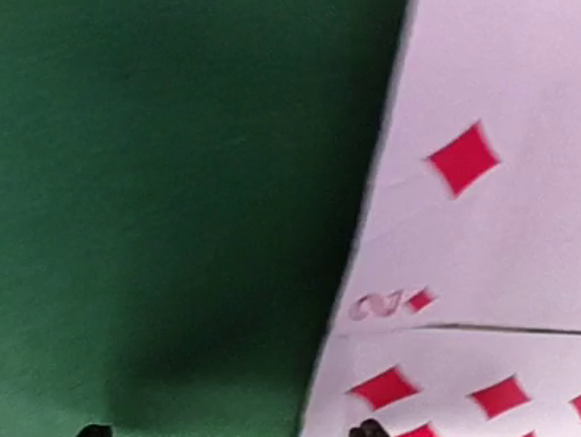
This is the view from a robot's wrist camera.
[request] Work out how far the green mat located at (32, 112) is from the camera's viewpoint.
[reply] About 72 mm
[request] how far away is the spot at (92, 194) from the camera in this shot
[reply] About 79 mm
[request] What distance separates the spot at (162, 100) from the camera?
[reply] About 73 mm
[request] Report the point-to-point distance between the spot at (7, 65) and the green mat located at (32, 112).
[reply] About 8 mm
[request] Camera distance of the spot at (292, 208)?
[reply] About 83 mm
